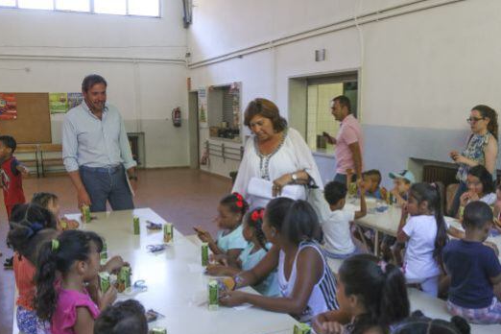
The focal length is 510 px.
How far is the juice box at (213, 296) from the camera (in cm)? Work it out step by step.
Edges: (213, 279), (213, 309)
Physical size ~ 13.8 cm
Size in pixels = 309 - 279 = 30 px
Distance from the camera = focal length * physical size / size in pixels = 510 * 13.8 / 30 = 234.6 cm
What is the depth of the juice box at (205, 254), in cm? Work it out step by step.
Edges: (205, 242), (205, 266)
Physical size ~ 14.3 cm
Size in pixels = 266 - 242 = 24 px
Distance from the camera = focal length * physical size / size in pixels = 510 * 14.3 / 24 = 303.9 cm
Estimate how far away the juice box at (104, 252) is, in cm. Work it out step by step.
Edges: (103, 240), (104, 265)
Physical size ~ 15.6 cm
Size in pixels = sqrt((104 - 103)**2 + (265 - 240)**2) = 25 px
Distance from the camera = focal length * physical size / size in pixels = 510 * 15.6 / 25 = 318.2 cm
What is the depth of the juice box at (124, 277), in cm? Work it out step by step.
Edges: (123, 265), (123, 291)
Physical size ~ 13.4 cm
Size in pixels = 291 - 265 = 26 px
Distance from the camera = focal length * physical size / size in pixels = 510 * 13.4 / 26 = 262.8 cm
